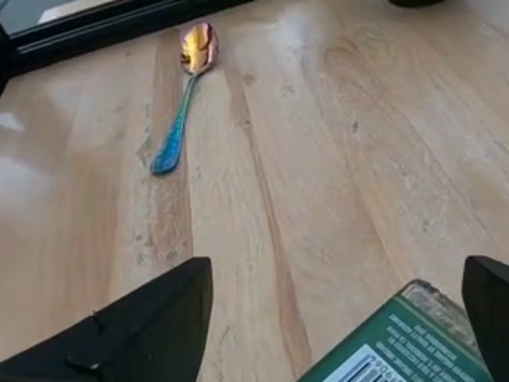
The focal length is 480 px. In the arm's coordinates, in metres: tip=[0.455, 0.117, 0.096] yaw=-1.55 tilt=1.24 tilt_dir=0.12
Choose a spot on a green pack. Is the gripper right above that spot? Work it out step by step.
Green pack: pixel (384, 376)
Where the gripper would land: (370, 379)
Gap right in the image ≈ 0.004 m
Gap up in the image ≈ 0.001 m
Image right, in the arm's axes = (cos(yaw), sin(yaw)) = (cos(-1.55), sin(-1.55)) = (0.021, -1.000)
Image up, in the arm's axes = (-sin(yaw), cos(yaw)) = (1.000, 0.021)
Move = gap right · image right + gap up · image up = 0.004 · (0.021, -1.000) + 0.001 · (1.000, 0.021) = (0.001, -0.004) m
Goal = tip + move = (0.455, 0.117) + (0.001, -0.004) = (0.456, 0.113) m
Distance to move = √(0.001² + (-0.004)²) = 0.004 m
Lined up (within 0.02 m)? 0.004 < 0.02, so yes
